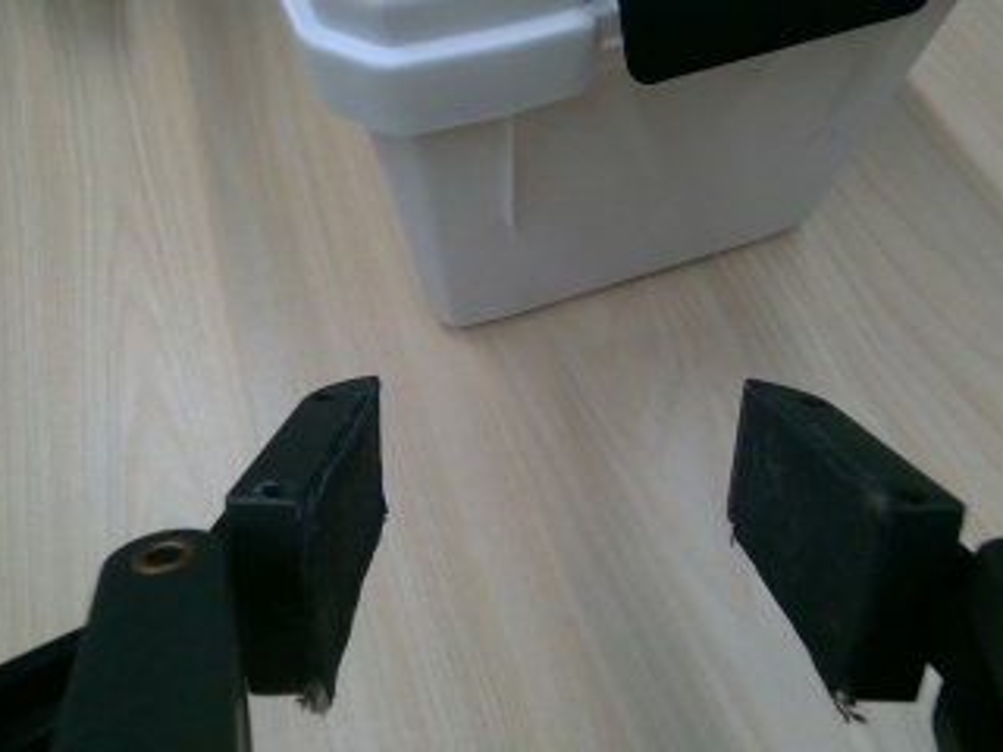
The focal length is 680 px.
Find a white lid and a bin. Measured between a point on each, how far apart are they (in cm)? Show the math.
White lid: pixel (421, 67), depth ≈ 12.9 cm
Bin: pixel (578, 177), depth ≈ 18.9 cm
Difference in the image plane ≈ 3.8 cm
Depth difference = 18.9 - 12.9 = 6.0 cm
Distance = √(difference in the image plane² + depth difference²) = √(3.8² + 6.0²) = 7.1 cm
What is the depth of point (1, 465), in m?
0.242
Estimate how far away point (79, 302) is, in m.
0.268
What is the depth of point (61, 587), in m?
0.225
